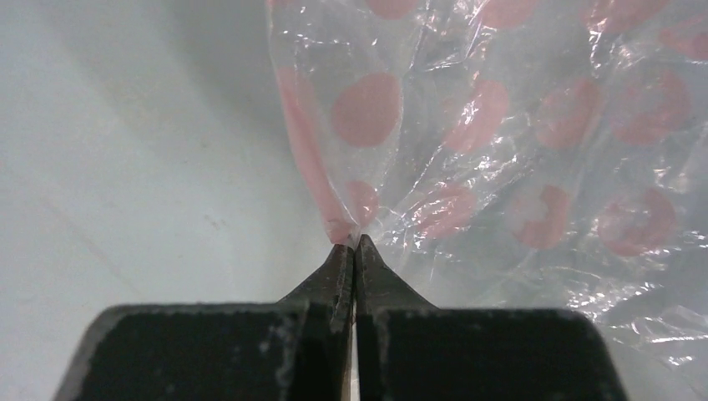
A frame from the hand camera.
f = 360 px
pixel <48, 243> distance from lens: 191 mm.
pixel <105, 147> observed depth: 167 mm.
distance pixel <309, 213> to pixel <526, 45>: 113 mm.
